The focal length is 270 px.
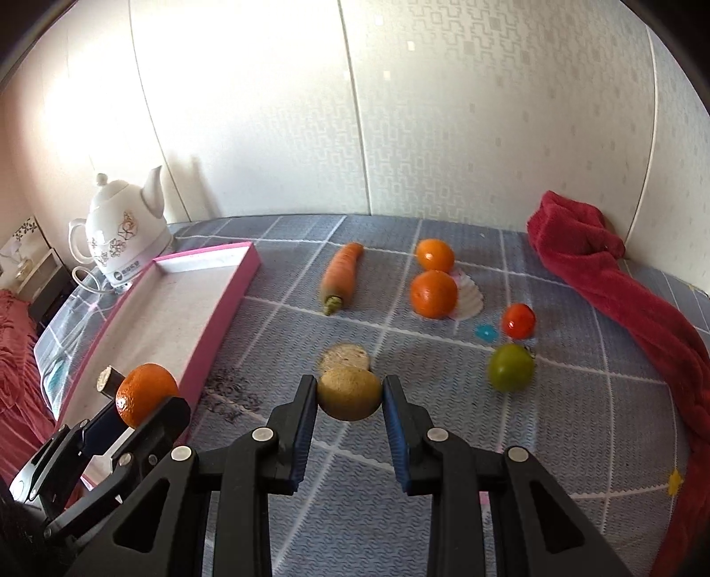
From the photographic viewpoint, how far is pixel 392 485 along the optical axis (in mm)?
140

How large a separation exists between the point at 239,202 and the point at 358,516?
0.47 metres

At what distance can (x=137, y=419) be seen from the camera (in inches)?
3.87

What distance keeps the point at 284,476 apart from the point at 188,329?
0.24m

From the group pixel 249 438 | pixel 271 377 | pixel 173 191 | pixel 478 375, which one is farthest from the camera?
pixel 173 191

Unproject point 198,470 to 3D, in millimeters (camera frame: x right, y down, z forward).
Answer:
(-45, 47, 61)

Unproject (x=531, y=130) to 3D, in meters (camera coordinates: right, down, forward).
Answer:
(0.204, -0.201, 0.204)

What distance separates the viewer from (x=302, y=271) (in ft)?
0.95

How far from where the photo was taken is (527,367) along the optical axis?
14.9 cm

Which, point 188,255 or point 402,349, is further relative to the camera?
point 188,255

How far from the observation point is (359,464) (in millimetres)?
152

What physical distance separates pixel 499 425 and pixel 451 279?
0.12 m

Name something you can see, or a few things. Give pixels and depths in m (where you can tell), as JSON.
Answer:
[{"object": "smaller yellowish-brown round fruit", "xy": [349, 393], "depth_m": 0.110}, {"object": "crumpled red towel", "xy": [621, 284]}, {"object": "green round fruit", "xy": [511, 367], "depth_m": 0.152}, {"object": "small red tomato", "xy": [517, 321], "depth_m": 0.184}, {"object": "grey-blue checked cloth", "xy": [463, 410], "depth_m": 0.165}, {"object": "orange carrot", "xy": [340, 278], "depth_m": 0.233}]

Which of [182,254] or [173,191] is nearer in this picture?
[182,254]

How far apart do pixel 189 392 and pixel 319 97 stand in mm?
346

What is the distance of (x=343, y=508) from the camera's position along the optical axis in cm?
13.3

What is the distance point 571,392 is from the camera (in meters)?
0.15

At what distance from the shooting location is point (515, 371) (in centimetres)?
15.1
